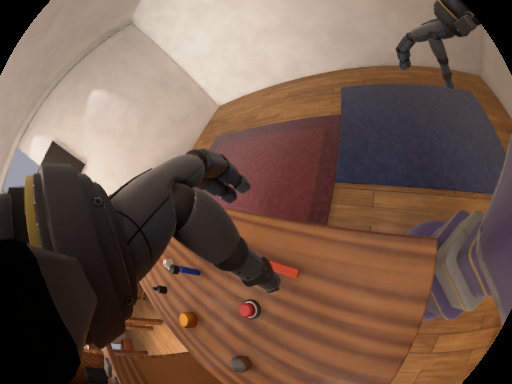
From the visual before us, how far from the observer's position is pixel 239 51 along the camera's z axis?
204.9 centimetres

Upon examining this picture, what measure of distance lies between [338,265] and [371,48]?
2.622m

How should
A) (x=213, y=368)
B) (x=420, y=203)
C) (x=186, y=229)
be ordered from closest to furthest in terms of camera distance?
(x=186, y=229), (x=213, y=368), (x=420, y=203)

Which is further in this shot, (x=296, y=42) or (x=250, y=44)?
(x=250, y=44)

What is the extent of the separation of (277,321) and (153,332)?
98.45 inches

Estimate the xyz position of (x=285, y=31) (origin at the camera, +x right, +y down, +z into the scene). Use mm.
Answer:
(401, -2184, 1544)

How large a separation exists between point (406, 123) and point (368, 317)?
62.45 inches

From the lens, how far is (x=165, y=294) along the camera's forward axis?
1.678 feet

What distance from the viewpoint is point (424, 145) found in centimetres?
82.3

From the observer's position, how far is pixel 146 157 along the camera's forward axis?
236.1cm

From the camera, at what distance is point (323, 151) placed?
1.362 meters

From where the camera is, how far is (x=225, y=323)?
344mm

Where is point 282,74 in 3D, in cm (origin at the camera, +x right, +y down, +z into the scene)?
(43.1, -191.3, 227.7)

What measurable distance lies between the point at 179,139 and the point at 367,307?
3.288m

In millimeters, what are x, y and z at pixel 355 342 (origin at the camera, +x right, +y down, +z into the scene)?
(185, 280, 186)

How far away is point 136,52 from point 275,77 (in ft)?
8.586

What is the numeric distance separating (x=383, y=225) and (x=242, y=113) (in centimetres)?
252.6

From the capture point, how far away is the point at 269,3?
117.8 cm

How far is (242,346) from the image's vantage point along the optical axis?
0.948ft

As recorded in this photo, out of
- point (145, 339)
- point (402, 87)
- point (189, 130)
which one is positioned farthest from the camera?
point (189, 130)

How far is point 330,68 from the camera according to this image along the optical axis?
1.861 m

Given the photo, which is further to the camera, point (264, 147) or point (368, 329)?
point (264, 147)
